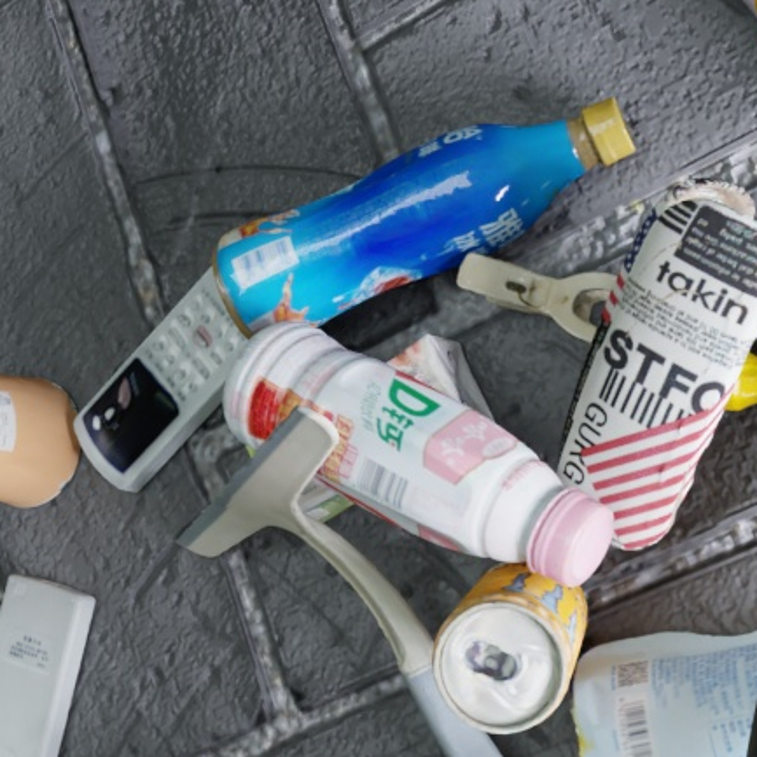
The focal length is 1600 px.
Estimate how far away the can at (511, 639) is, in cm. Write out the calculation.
Edge pixels: (509, 564), (509, 734)
Actual size ≈ 7.6 cm
Size in the image = 734 - 564 = 170 px
Depth = focal length * actual size / size in the image = 1600 * 7.6 / 170 = 71.5 cm
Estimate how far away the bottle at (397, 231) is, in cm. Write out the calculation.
Edge pixels: (224, 295), (626, 125)
Actual size ≈ 22.2 cm
Size in the image = sqrt((626 - 224)^2 + (295 - 125)^2) = 436 px
Depth = focal length * actual size / size in the image = 1600 * 22.2 / 436 = 81.5 cm
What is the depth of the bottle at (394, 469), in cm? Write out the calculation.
Edge pixels: (236, 359), (603, 558)
Actual size ≈ 19.4 cm
Size in the image = sqrt((603 - 236)^2 + (558 - 359)^2) = 417 px
Depth = focal length * actual size / size in the image = 1600 * 19.4 / 417 = 74.4 cm
